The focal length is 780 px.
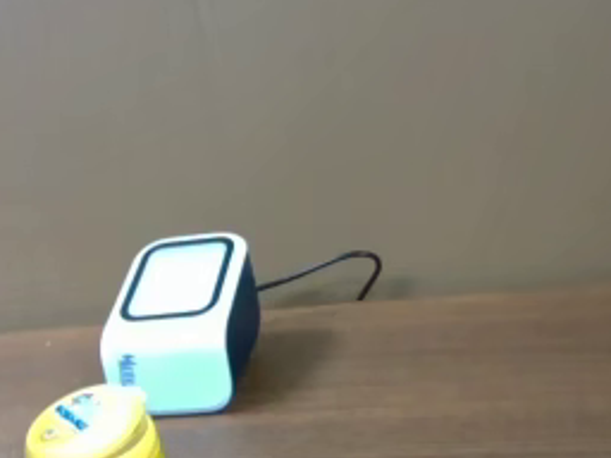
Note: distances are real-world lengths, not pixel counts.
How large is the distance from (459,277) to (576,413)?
216 mm

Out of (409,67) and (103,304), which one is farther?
(103,304)

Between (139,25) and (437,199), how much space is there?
0.265m

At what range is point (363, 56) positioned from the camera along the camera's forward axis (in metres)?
0.590

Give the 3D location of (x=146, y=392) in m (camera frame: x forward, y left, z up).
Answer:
(0.522, 0.105, -0.110)

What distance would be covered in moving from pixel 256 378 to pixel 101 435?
223 mm

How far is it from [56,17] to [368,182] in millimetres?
272

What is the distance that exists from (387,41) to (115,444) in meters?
0.368

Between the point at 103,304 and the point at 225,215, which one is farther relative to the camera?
the point at 103,304

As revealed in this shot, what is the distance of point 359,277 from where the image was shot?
25.82 inches

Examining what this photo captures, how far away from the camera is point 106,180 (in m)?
0.676

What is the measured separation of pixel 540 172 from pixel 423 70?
4.67 inches

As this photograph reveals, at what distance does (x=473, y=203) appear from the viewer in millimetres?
610

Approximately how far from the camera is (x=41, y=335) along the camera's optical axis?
0.713 meters

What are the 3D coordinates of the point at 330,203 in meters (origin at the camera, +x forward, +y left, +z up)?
(0.638, -0.022, 0.019)

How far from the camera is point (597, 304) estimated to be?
1.826ft

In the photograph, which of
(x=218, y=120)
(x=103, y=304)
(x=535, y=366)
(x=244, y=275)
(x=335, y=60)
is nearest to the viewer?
(x=535, y=366)

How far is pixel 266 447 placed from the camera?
46.5 centimetres

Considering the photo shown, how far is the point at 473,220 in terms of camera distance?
0.614 meters

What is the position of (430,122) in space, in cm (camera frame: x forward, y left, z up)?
(59.6, -9.7, 8.0)

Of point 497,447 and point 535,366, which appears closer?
point 497,447

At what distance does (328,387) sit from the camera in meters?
0.520

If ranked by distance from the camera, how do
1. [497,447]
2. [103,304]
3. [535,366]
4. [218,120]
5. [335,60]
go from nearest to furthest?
[497,447]
[535,366]
[335,60]
[218,120]
[103,304]
